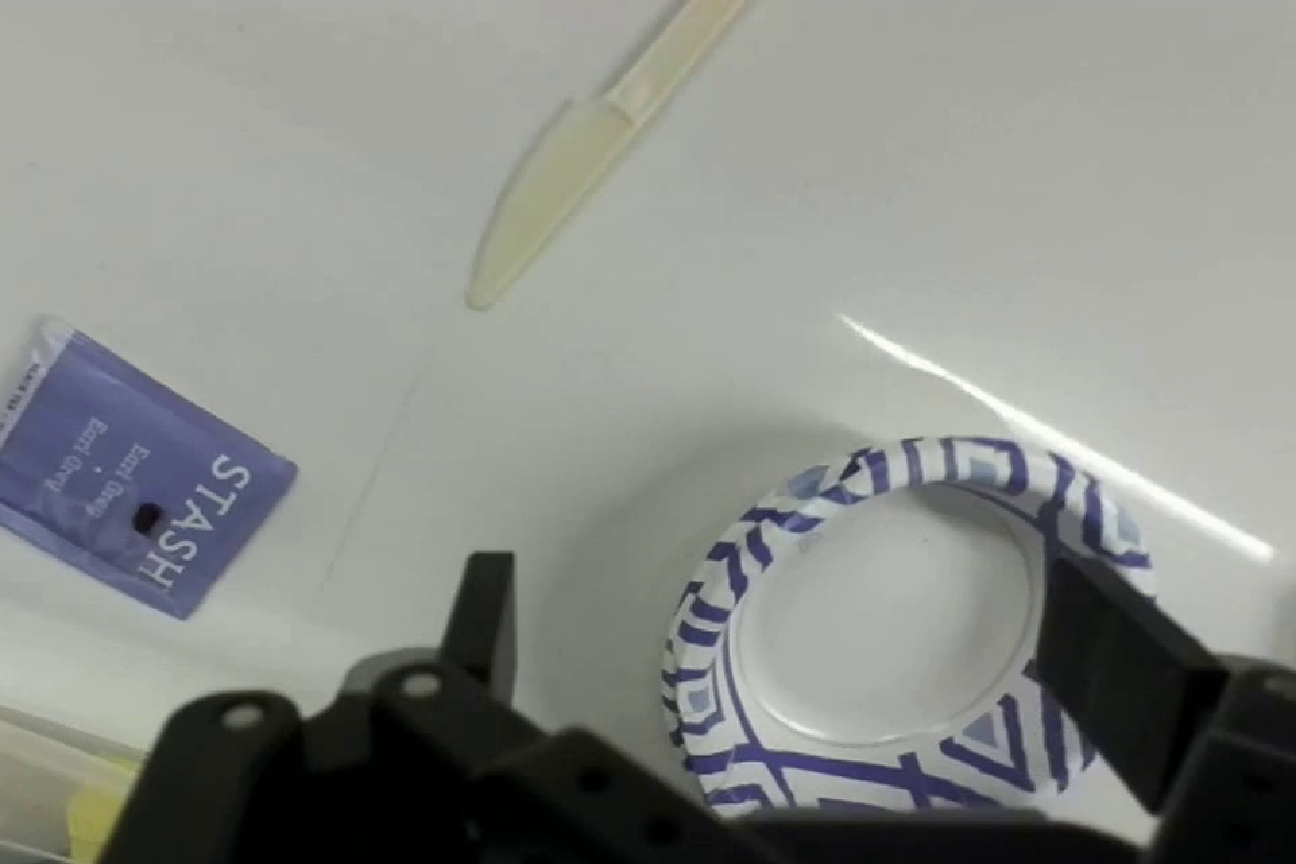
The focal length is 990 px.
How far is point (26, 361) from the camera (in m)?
0.280
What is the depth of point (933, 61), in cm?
26.8
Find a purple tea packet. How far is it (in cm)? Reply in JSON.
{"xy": [132, 477], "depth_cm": 29.4}
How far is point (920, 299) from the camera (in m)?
0.295
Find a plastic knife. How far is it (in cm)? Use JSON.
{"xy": [561, 174], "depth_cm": 27.3}
